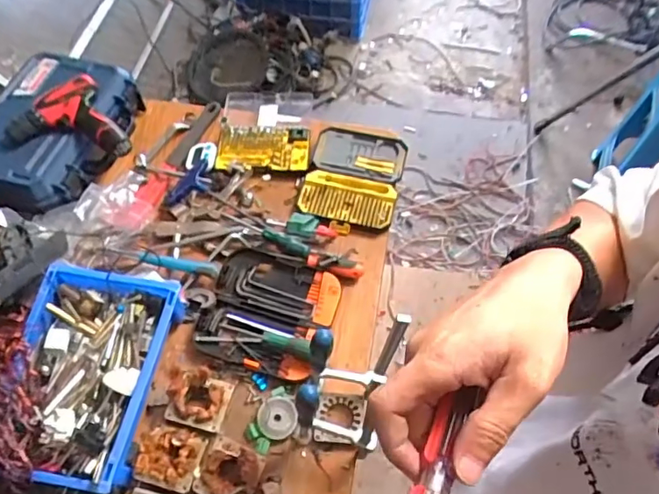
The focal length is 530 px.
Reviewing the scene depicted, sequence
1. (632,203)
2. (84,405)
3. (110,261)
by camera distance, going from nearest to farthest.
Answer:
(632,203)
(84,405)
(110,261)

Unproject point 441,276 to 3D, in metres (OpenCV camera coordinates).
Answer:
(0.390, 0.102, 1.842)

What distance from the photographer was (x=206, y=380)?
828 millimetres

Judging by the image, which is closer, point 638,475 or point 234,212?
point 638,475

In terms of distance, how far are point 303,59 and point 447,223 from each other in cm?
115.8

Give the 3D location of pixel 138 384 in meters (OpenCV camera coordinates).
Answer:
(-0.287, 0.208, 0.796)

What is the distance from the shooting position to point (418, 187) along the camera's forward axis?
7.078 ft

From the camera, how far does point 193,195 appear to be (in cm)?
104.0

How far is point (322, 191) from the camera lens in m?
1.077

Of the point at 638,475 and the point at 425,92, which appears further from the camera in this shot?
the point at 425,92

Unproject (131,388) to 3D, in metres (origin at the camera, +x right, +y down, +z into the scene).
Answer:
(-0.295, 0.211, 0.786)

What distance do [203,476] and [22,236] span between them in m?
0.516

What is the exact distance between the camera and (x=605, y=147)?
208.5cm

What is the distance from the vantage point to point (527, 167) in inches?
88.58

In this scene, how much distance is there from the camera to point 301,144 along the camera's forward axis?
112.5 cm

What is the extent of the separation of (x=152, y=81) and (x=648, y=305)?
2.294 meters

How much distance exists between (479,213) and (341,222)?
118.0 centimetres

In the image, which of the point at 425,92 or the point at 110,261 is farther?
the point at 425,92

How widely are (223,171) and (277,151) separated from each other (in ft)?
0.397

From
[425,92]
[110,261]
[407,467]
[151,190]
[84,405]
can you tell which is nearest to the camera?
[407,467]

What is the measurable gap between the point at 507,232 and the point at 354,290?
123.6 cm

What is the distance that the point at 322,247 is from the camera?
999 mm

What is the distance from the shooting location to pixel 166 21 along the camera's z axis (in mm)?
2548
